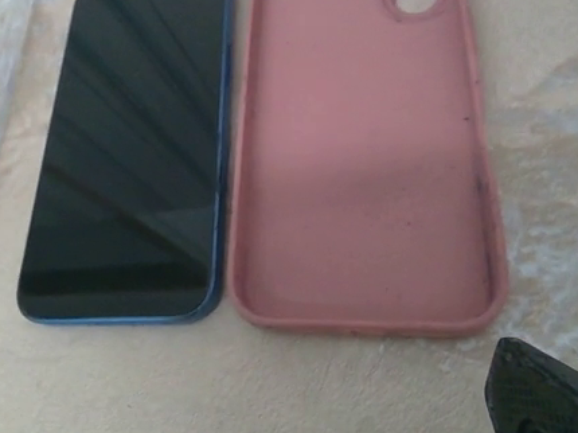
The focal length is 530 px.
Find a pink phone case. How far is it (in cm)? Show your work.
Position in the image: (366, 219)
Edges: (239, 122), (483, 122)
Apparent size = 483 - 239 = 244 px
Actual size ~ 7.7 cm
Depth = focal length * actual size / apparent size = 530 * 7.7 / 244 = 16.7 cm
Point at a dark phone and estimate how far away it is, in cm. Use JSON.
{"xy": [127, 226], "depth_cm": 17.6}
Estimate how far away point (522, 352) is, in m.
0.084
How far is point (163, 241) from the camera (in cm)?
16.9
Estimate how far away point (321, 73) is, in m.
0.187
